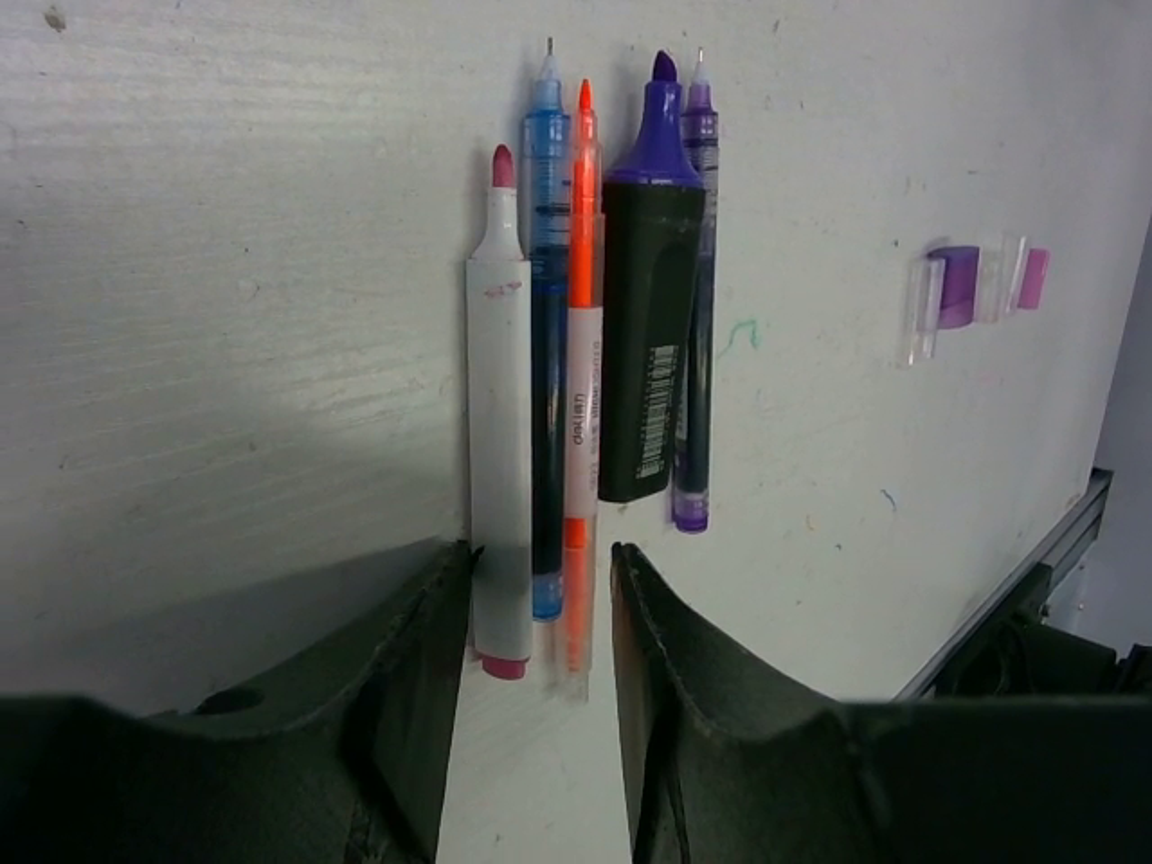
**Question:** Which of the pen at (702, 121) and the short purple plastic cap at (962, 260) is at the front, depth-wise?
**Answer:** The pen

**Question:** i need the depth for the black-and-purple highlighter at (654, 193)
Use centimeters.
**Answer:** 14.6 centimeters

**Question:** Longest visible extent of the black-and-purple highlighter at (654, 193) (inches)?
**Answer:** 3.8 inches

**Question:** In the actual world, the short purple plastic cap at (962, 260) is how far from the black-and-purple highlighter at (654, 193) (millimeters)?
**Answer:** 192 millimeters

